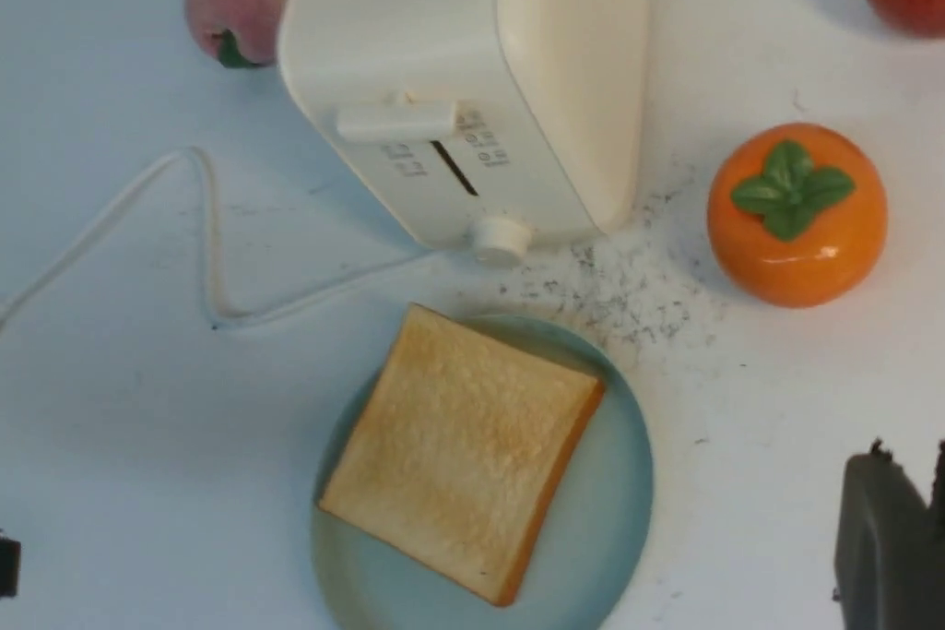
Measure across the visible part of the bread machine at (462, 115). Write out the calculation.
Real size ≈ 17.1 cm
Opposite edges: (305, 115), (641, 115)
Size in pixels = 641 - 305 = 336 px
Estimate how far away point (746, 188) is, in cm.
38.3
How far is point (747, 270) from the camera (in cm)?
38.0
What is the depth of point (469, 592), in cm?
38.0
